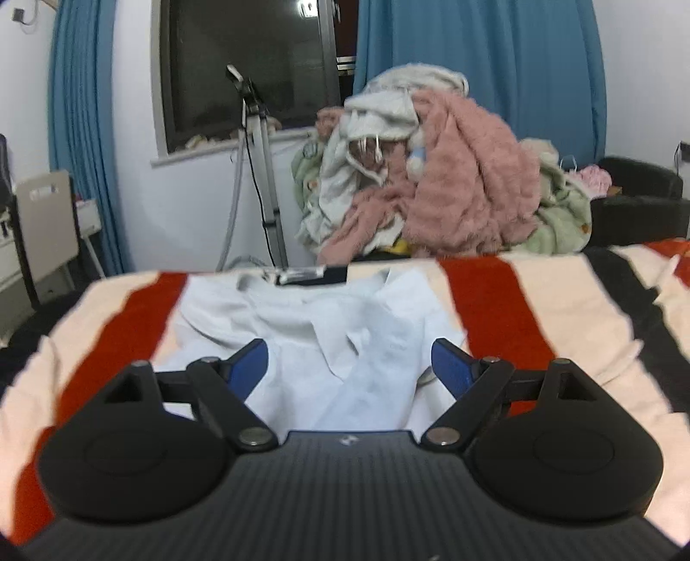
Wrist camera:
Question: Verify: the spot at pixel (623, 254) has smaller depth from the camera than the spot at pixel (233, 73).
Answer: yes

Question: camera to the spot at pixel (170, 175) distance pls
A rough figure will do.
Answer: 137 centimetres

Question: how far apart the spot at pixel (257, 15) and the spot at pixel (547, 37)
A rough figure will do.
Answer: 148 centimetres

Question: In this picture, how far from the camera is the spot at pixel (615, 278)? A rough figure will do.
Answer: 32 centimetres

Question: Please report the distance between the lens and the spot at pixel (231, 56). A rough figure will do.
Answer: 126 centimetres

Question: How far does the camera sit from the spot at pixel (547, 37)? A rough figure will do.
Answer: 108 centimetres

